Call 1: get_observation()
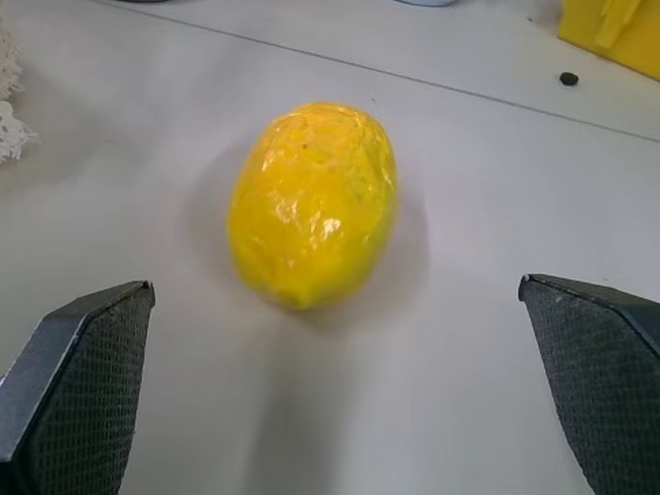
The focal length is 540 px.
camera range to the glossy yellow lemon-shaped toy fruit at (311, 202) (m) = 0.143
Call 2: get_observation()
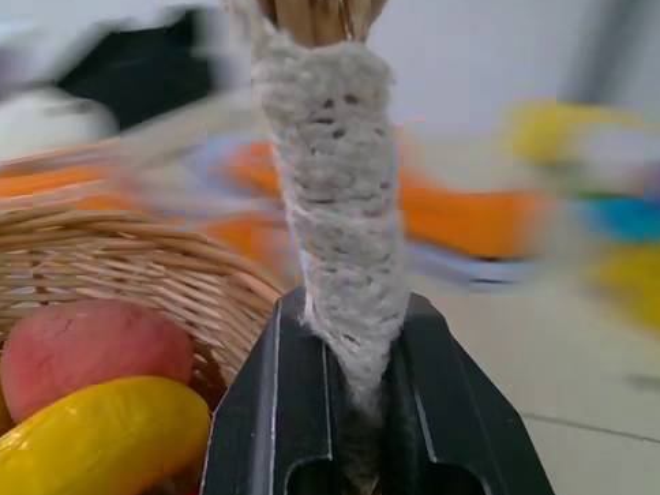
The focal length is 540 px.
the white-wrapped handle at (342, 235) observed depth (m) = 0.063
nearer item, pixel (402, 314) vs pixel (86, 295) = pixel (402, 314)
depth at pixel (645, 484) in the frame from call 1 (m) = 0.069
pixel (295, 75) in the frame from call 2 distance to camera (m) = 0.058
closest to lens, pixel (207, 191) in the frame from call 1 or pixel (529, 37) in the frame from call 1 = pixel (207, 191) in the frame from call 1
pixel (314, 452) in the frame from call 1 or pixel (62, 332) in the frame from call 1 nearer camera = pixel (62, 332) in the frame from call 1
